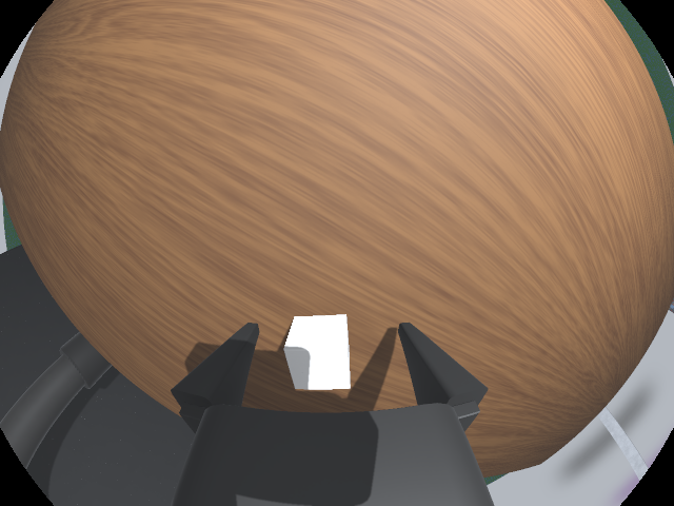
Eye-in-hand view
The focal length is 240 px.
**How much distance separates the camera from the cube at (319, 352) (millimeters)? Number only.**
107

**Find the real distance, not the image one, between the cube at (319, 352) and the spot at pixel (118, 154). Measure in millimeters. Number only.**
188

**If I'm looking through this camera, how far away is the spot at pixel (296, 2) (millimeters)? Number only.**
78

**Please report the distance between the lens and the spot at pixel (118, 154). Measure in millimeters. Number only.**
106

**The spot at pixel (398, 3) is how far from the camera (millimeters)? Number only.**
77

